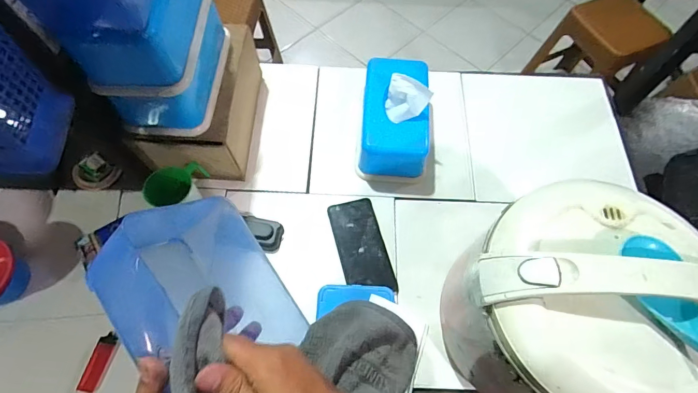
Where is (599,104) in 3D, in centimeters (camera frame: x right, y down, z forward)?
(52.0, -19.0, 78.3)

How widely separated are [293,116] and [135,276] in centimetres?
49.7

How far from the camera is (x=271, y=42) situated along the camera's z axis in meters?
1.788

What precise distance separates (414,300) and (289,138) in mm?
380

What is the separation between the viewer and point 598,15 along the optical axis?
60.65 inches

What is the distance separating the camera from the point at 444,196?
27.05 inches

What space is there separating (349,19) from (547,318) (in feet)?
7.167

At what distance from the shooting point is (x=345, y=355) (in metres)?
0.334

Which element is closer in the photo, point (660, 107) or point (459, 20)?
point (660, 107)

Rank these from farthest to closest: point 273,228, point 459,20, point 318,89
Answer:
point 459,20 > point 318,89 > point 273,228

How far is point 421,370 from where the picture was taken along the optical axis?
0.558 meters

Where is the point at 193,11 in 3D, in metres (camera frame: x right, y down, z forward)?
(-0.216, -0.257, 0.525)

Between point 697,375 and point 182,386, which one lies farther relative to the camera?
point 697,375

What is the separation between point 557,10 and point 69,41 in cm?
232.0

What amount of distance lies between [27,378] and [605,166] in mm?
1026

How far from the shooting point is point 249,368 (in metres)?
0.254

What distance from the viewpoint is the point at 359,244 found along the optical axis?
0.630 m

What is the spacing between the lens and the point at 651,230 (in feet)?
1.258

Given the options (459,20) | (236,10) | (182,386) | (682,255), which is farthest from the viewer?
(459,20)

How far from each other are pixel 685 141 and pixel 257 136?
916 mm

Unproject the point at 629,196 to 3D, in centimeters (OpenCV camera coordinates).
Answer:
(30.2, 0.0, 40.6)

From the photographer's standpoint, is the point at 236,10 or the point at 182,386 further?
the point at 236,10

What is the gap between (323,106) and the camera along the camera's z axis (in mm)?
771
